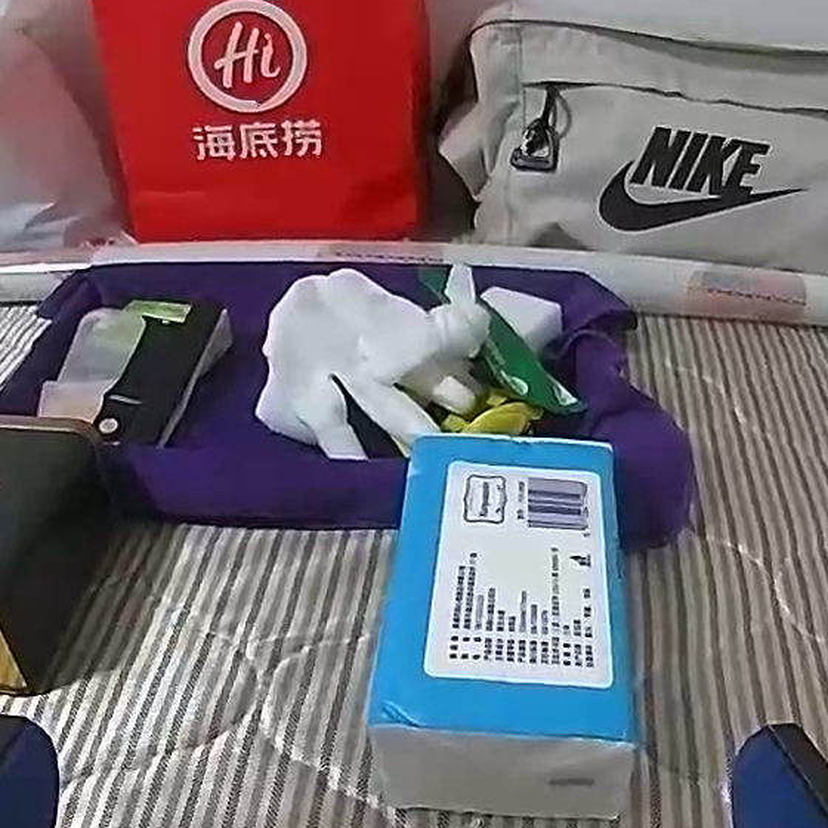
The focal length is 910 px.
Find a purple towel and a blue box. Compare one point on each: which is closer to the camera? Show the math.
Purple towel: pixel (226, 470), depth ≈ 42.6 cm
Blue box: pixel (506, 651), depth ≈ 30.7 cm
Comparison: 30.7 < 42.6
Closer: blue box
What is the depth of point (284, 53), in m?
0.58
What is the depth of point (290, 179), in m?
0.64
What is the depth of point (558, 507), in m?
0.36
